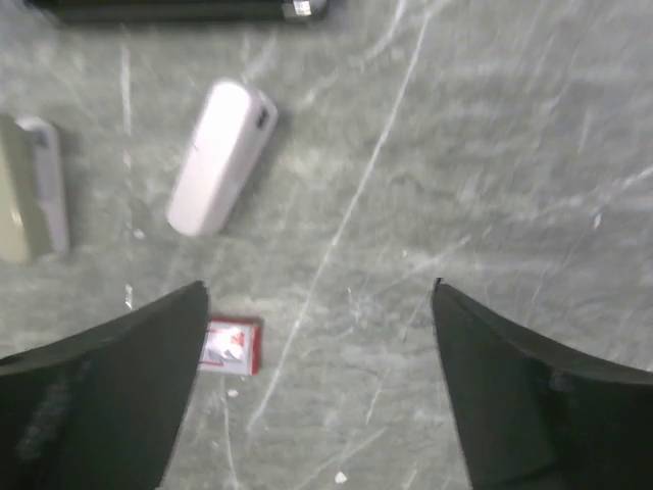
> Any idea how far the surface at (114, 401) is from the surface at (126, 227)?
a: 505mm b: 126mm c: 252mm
c: 252mm
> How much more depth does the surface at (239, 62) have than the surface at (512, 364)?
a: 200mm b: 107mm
a: 200mm
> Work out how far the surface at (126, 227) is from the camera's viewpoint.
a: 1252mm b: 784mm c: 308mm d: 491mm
c: 308mm
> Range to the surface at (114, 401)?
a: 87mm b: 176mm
a: 87mm
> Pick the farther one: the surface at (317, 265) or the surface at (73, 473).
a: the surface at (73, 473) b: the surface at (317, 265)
b: the surface at (317, 265)
